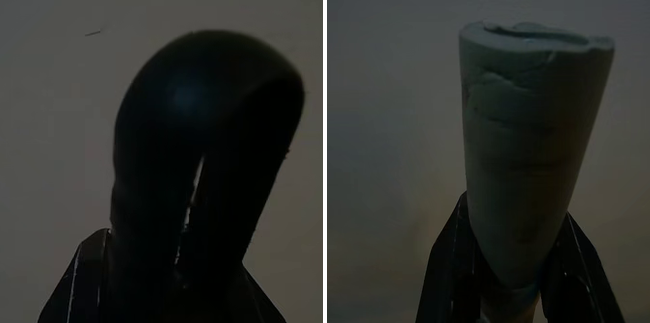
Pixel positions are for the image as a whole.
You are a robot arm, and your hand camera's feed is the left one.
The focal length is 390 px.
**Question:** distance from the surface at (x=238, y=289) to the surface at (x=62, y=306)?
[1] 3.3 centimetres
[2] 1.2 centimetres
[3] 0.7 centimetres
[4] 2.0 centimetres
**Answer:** [1]

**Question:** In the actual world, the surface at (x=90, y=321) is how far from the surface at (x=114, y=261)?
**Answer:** 1.1 centimetres

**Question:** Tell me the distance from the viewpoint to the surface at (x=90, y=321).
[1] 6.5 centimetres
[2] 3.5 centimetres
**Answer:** [1]

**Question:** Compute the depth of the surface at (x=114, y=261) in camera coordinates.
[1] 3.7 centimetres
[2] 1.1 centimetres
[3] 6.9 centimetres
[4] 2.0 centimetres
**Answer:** [3]

